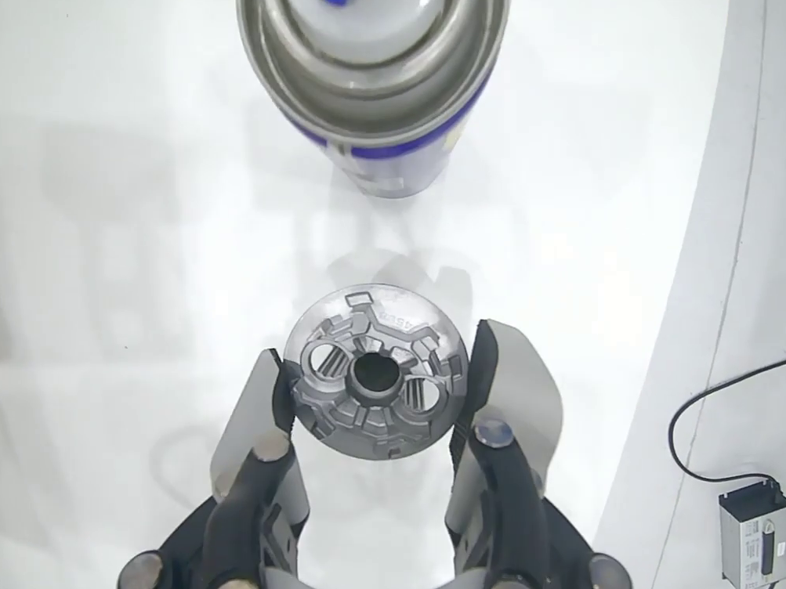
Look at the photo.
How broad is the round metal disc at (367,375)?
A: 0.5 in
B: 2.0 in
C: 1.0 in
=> B
